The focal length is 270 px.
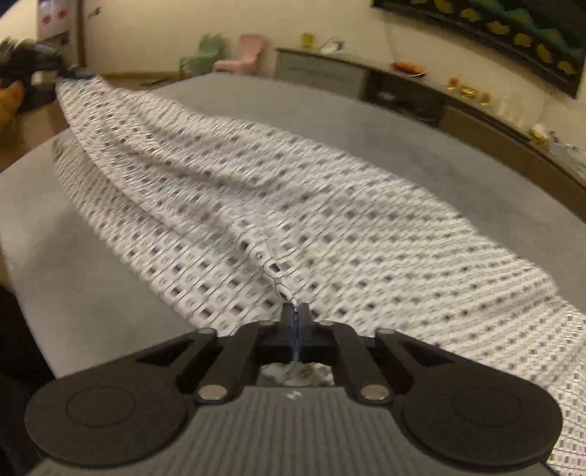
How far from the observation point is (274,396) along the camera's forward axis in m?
0.058

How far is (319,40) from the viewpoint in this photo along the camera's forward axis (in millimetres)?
1658

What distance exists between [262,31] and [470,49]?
1.673m

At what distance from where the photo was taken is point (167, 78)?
2.450 m

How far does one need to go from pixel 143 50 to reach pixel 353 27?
2.752 metres

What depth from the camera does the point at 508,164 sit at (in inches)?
47.66

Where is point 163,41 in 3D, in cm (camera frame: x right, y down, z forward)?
(-152.4, -248.5, 223.2)

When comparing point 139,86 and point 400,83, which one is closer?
point 400,83

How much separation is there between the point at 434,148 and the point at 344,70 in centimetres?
133.3

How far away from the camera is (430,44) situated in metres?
1.282

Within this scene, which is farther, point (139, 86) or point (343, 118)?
point (139, 86)

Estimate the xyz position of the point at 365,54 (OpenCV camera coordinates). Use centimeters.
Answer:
(52.9, -145.7, 157.4)

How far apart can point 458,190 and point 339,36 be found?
6.281 feet

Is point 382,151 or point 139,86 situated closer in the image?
point 382,151

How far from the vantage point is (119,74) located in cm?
279.8

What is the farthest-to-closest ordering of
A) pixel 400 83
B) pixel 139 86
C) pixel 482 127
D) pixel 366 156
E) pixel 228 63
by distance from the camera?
pixel 139 86, pixel 228 63, pixel 400 83, pixel 482 127, pixel 366 156

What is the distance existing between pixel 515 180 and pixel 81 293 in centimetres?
83.0

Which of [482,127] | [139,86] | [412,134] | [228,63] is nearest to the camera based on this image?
[412,134]

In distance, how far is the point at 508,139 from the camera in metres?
1.124

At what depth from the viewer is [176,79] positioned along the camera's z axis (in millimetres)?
2439

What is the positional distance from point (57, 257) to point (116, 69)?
15.157 feet

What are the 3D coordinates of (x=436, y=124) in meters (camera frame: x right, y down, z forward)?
(0.881, -0.791, 1.391)

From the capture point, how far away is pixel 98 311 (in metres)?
0.179
